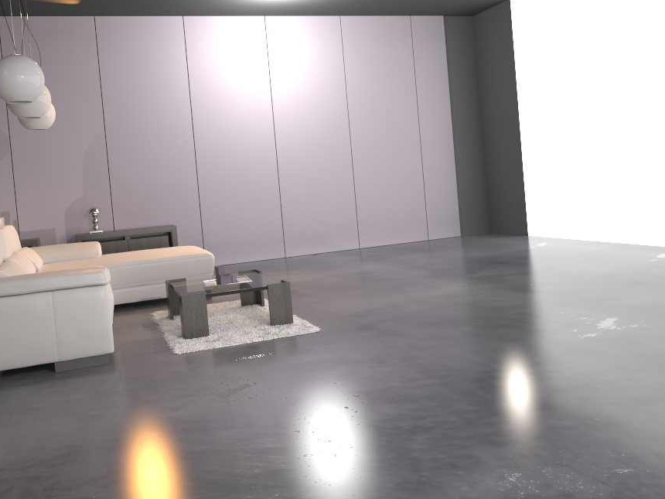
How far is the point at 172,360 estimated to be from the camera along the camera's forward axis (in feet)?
12.6

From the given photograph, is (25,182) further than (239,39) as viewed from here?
No

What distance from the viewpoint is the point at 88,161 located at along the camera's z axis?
25.2 feet

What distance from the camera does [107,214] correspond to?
779 centimetres

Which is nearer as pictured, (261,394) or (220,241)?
(261,394)

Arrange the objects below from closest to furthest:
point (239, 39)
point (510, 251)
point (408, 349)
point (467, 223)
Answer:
1. point (408, 349)
2. point (510, 251)
3. point (239, 39)
4. point (467, 223)

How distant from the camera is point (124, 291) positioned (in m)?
5.60

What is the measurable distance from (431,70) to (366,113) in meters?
1.13

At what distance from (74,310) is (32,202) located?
14.1 feet

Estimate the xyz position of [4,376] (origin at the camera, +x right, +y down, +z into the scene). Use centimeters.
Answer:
(-180, 69, 379)

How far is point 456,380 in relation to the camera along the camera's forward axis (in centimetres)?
306

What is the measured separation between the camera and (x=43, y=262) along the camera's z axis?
5.94m

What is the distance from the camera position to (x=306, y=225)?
28.3 feet

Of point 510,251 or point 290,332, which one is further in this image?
point 510,251

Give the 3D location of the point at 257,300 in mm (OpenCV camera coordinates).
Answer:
(-583, 391, 5325)

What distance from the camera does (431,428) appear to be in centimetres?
253

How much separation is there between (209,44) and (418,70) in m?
2.79

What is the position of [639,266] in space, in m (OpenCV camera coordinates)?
(2.51, 0.14, 5.67)

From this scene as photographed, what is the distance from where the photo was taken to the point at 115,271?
5.55m

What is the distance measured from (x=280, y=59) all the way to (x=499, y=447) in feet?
22.5

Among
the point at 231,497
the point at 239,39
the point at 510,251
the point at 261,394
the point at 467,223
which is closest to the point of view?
the point at 231,497

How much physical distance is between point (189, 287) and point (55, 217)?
3654 mm

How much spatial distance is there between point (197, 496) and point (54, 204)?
20.4 feet
